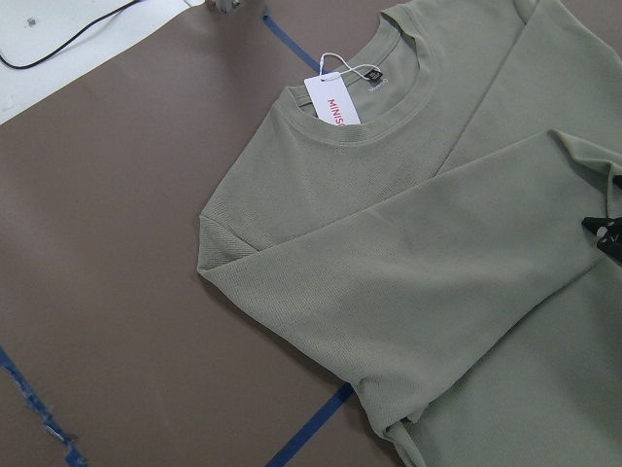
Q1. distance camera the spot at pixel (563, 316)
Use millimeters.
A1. 408 millimeters

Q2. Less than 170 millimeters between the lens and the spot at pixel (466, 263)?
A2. no

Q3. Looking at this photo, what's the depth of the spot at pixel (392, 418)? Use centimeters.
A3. 34.9 centimeters

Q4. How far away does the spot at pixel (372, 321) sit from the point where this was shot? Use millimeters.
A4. 388 millimeters

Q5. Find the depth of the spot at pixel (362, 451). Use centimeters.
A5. 35.7 centimeters

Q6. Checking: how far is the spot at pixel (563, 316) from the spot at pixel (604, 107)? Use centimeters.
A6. 25.3 centimeters

